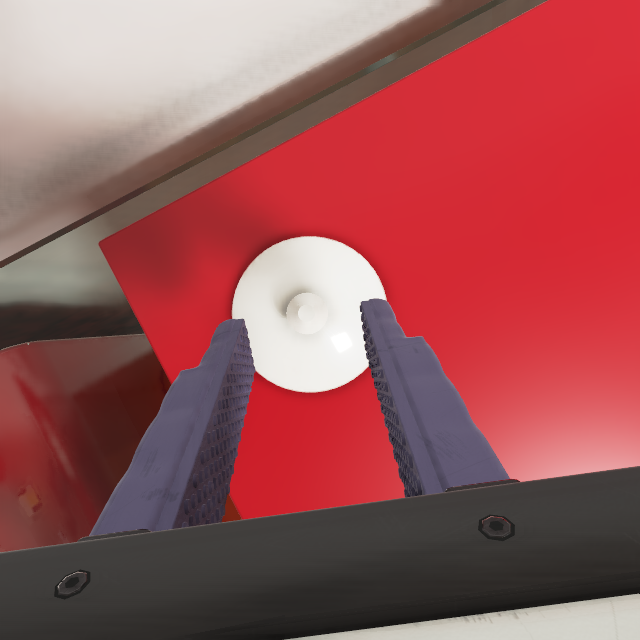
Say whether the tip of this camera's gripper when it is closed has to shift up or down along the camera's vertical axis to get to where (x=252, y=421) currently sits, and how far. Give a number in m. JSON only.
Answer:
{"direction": "down", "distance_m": 0.048}

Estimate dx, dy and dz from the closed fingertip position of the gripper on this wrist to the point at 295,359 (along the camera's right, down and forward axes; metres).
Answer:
(-0.007, 0.014, 0.051)

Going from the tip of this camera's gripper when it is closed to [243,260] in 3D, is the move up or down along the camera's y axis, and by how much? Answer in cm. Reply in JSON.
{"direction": "up", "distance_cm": 3.9}

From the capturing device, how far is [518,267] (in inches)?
10.59

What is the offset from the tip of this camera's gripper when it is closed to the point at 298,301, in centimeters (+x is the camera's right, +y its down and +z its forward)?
(-0.5, -1.6, 3.4)

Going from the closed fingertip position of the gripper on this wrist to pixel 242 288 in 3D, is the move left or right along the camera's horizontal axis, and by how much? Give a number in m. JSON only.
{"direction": "left", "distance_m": 0.035}

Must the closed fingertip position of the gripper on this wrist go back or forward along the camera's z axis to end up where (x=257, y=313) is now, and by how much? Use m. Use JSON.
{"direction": "forward", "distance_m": 0.052}

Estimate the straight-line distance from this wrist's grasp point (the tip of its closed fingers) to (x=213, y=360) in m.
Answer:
0.053

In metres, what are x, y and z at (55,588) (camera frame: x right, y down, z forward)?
(-0.036, 0.037, 0.069)

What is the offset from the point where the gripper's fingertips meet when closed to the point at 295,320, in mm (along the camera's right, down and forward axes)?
(-6, -6, 33)

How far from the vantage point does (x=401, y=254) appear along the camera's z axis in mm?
271

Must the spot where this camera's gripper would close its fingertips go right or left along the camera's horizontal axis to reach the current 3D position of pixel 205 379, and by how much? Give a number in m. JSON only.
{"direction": "left", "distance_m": 0.029}

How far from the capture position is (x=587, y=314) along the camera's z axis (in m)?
0.268

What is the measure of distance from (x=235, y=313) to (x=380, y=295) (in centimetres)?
7.7

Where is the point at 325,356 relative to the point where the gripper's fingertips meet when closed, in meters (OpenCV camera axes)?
(0.008, 0.012, 0.051)

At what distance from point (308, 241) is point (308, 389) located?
0.078m

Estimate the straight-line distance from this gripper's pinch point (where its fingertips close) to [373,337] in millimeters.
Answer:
48

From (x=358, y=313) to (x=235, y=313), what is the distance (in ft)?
0.214

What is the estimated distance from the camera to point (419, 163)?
0.270 meters

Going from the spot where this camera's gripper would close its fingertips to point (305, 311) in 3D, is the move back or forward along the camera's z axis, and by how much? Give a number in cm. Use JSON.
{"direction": "forward", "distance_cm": 3.1}
